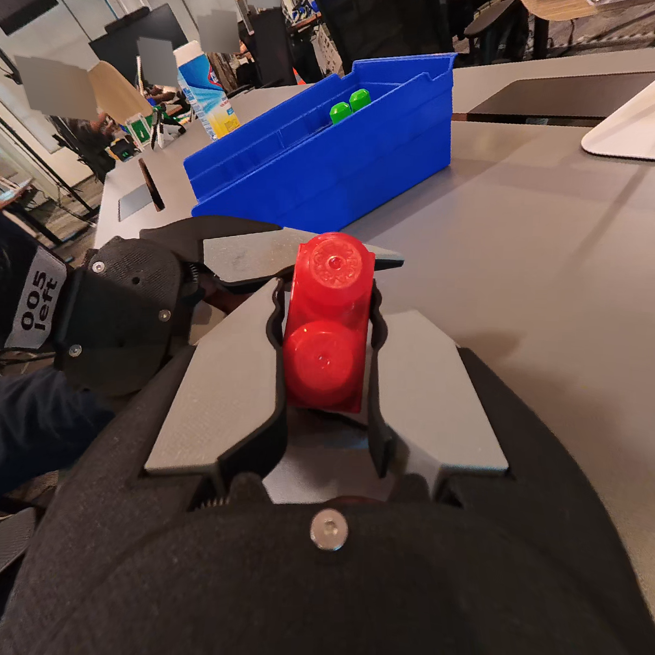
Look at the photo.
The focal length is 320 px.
> In this picture, how far from the camera is the spot at [312, 2]? In centimeters, please. Write numbers in words.
three hundred forty-one centimetres
> Camera distance of the spot at [587, 289]? In centimeters, please. Write numbers in words.
twenty centimetres
> Let me know how far beyond the spot at [414, 422] the spot at [52, 182] sits along the viewing direction. In centimeters, please. Write numbers in words.
four hundred fifty-six centimetres
> Which has more distance from the camera: the spot at [510, 435] or the spot at [295, 182]?
the spot at [295, 182]
